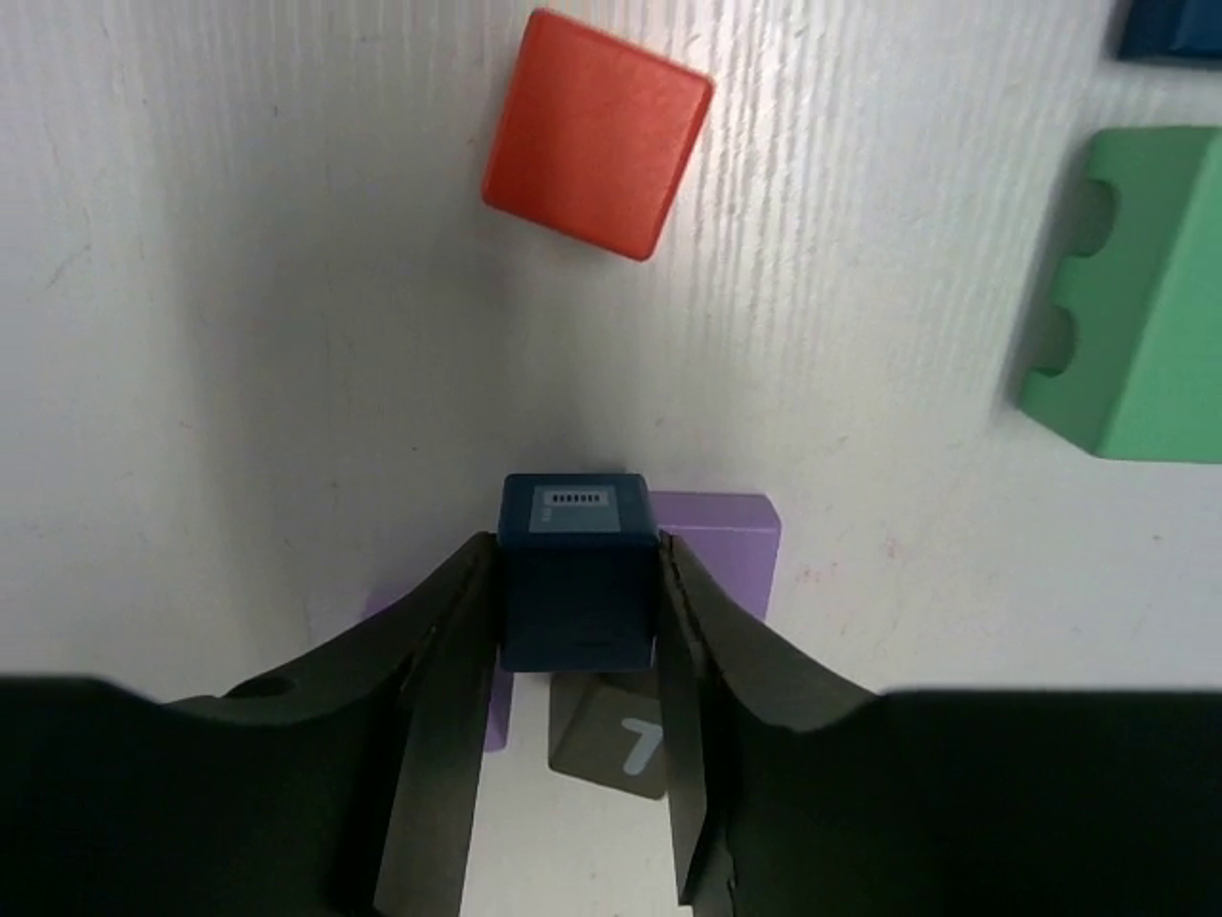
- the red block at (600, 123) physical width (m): 0.029
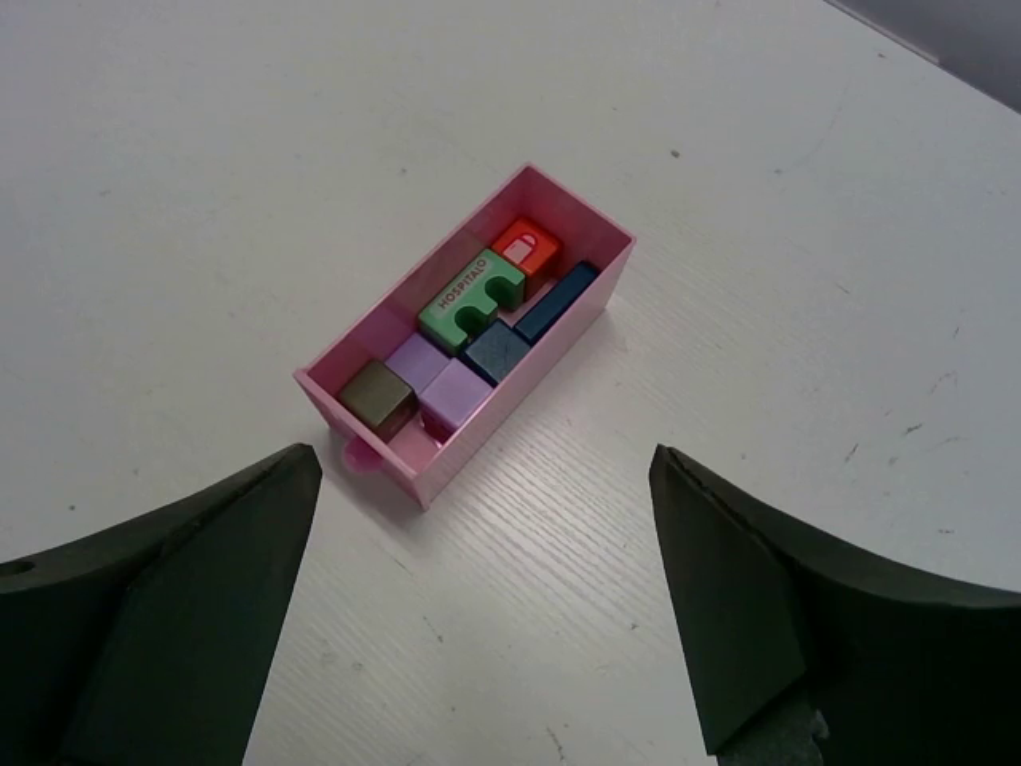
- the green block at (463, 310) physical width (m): 0.032
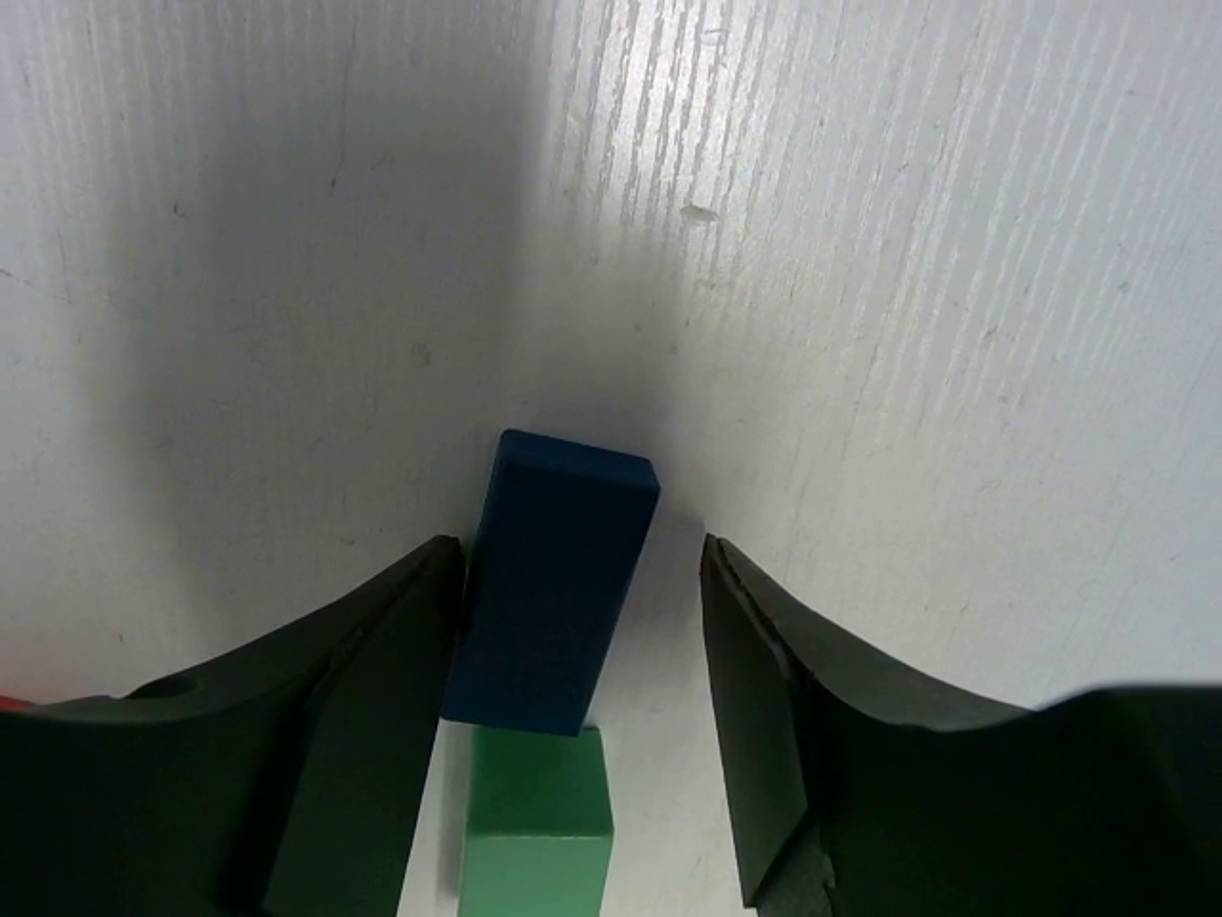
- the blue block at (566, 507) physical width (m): 0.029
